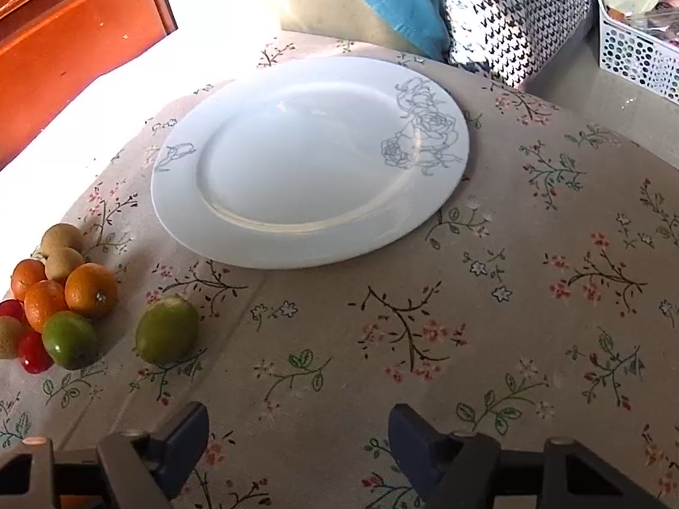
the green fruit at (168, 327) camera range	20.4 centimeters.
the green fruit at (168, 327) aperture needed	2.9 centimeters.
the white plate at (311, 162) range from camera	26.7 centimeters.
